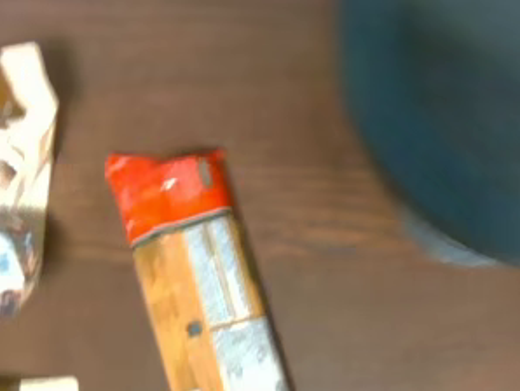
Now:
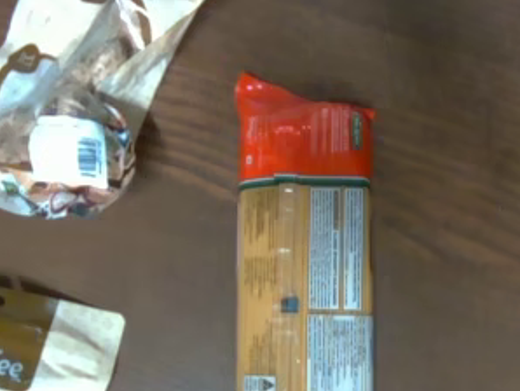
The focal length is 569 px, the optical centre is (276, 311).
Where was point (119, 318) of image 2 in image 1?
[71, 381]
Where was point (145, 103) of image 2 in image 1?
[42, 204]
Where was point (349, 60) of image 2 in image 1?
[192, 116]
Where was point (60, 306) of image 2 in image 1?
[22, 385]
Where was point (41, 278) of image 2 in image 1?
[2, 369]
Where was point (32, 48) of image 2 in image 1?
out of view
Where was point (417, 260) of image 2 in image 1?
[295, 259]
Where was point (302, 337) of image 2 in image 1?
[211, 351]
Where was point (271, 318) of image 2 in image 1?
[183, 344]
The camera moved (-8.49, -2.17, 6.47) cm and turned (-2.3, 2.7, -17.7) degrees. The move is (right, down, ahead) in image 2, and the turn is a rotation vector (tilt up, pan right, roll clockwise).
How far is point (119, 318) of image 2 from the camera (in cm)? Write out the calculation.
In image 1: (71, 381)
Lens distortion: small
Without the rotation = (71, 381) rotated by (2.3, -2.7, 17.7) degrees = (33, 289)
Parallax in x = 33 - 119 = -86 px
Pixels from centre = 33 - 276 = -243 px
Depth = (focal length · move right - pixels from centre · move ahead) / parallax = (569 · (-8.49) - (-243) · 6.47) / (-86) = (-4830.81 - (-1572.21)) / (-86) = -3258.6 / (-86) = 37.9 cm
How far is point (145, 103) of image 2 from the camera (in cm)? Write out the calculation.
In image 1: (42, 204)
Lens distortion: small
Without the rotation = (42, 204) rotated by (2.3, -2.7, 17.7) degrees = (57, 106)
Parallax in x = 57 - 145 = -88 px
Pixels from centre = 57 - 276 = -219 px
Depth = (focal length · move right - pixels from centre · move ahead) / parallax = (569 · (-8.49) - (-219) · 6.47) / (-88) = (-4830.81 - (-1416.93)) / (-88) = -3413.88 / (-88) = 38.8 cm
